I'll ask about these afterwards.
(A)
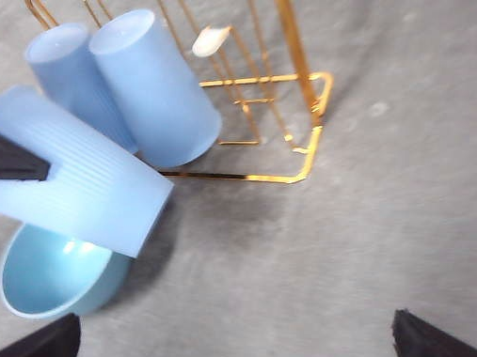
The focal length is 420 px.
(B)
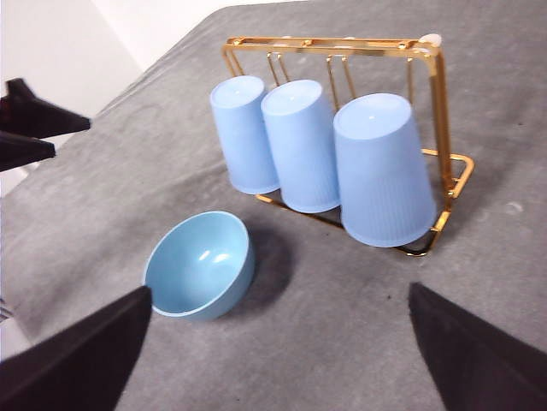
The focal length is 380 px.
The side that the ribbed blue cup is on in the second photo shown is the right.
